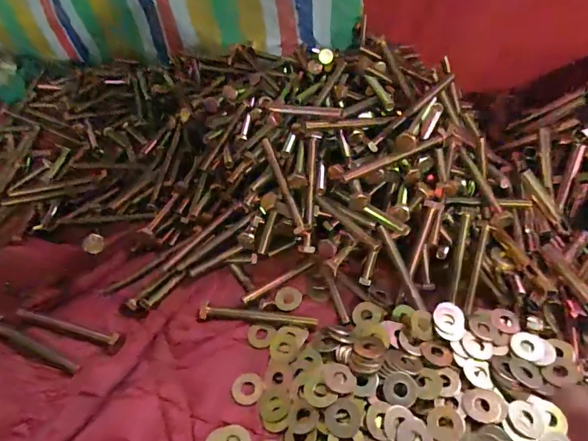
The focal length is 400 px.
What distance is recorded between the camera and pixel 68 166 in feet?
1.685

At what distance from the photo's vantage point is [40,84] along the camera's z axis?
619mm

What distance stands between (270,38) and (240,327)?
16.32 inches

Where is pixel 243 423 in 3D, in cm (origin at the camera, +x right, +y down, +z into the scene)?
(-3.7, 14.8, 29.0)

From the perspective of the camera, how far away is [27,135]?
1.760ft

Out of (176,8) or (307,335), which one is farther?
(176,8)

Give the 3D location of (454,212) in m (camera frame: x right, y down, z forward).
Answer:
(0.147, -0.007, 0.359)

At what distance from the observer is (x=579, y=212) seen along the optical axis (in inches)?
13.97

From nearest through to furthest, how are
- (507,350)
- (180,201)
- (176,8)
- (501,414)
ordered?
(501,414) → (507,350) → (180,201) → (176,8)

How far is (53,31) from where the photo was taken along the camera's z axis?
0.702 metres

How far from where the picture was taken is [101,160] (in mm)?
550

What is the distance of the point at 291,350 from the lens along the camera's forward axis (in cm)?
32.9

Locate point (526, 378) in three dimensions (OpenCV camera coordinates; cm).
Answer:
(17.5, 11.9, 29.5)

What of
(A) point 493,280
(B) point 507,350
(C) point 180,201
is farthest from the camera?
(C) point 180,201

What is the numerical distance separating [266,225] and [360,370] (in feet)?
0.526

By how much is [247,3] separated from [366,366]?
484 millimetres

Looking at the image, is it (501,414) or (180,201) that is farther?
(180,201)

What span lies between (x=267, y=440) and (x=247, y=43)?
0.508 metres

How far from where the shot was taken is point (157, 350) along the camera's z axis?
33.2cm

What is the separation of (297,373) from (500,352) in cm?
16.3

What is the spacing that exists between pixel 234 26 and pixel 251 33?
0.026m

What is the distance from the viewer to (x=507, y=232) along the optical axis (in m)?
0.370
